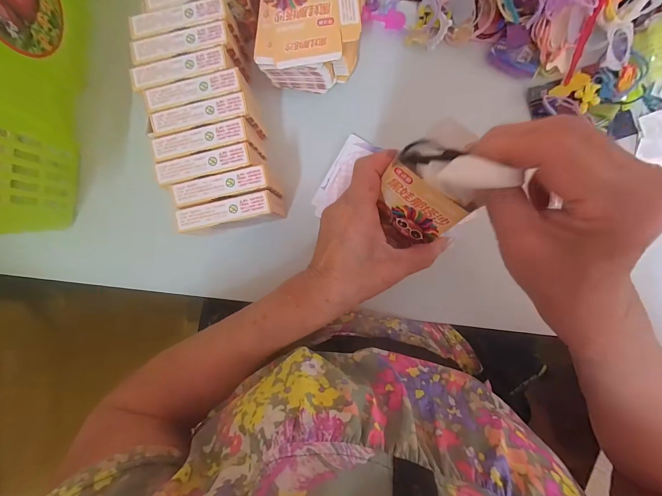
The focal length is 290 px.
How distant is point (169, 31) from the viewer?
0.261 meters

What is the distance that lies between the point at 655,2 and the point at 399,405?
44.9 cm

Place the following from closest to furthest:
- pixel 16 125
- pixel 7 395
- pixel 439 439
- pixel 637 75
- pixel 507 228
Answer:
pixel 507 228, pixel 439 439, pixel 16 125, pixel 637 75, pixel 7 395

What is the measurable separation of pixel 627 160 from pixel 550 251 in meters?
0.051

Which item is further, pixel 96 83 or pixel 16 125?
pixel 96 83

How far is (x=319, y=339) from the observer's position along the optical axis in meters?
0.281

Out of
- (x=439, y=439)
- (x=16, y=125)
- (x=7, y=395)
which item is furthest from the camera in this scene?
(x=7, y=395)

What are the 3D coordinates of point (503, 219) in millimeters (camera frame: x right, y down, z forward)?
(96, -16, 163)

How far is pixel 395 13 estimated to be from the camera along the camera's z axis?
312mm

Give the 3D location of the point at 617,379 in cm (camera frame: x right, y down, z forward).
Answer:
(17.5, 8.0, 18.0)

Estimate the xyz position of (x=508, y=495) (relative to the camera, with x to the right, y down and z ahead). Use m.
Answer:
(0.103, 0.143, 0.170)

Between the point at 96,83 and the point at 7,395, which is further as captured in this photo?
the point at 7,395

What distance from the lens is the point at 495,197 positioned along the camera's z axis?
166mm

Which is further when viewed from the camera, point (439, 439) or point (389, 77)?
point (389, 77)

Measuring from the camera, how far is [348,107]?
1.042 ft

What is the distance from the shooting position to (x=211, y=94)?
0.265m

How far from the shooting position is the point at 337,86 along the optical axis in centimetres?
31.2

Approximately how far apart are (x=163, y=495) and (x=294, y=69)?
13.07 inches

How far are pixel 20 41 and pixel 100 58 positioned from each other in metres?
0.074

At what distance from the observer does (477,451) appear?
0.195 meters

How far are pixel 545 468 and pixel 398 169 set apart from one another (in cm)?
22.1

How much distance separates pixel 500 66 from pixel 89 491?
477mm

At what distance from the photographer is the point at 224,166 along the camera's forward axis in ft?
0.873
